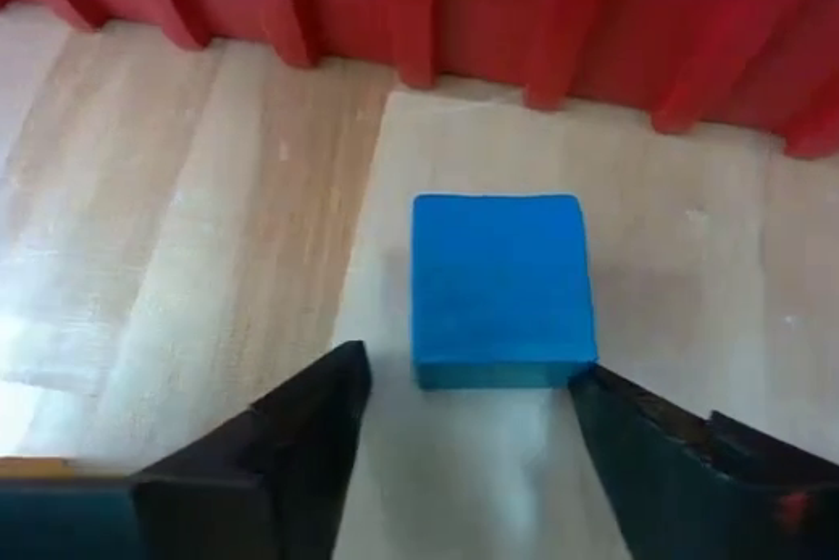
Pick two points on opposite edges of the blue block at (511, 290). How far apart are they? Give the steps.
True size ≈ 3.2 cm
Opposite edges: (411, 292), (590, 289)
Apparent size = √((590 - 411)² + (292 - 289)²) = 179 px
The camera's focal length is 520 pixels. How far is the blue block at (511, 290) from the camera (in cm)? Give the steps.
Depth = focal length · true size / apparent size = 520 · 3.2 / 179 = 9.3 cm
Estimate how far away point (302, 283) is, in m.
0.119
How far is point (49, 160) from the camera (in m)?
0.132
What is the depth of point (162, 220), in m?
0.125
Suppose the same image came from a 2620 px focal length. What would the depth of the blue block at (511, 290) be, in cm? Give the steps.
Depth = focal length · true size / apparent size = 2620 · 3.2 / 179 = 46.8 cm
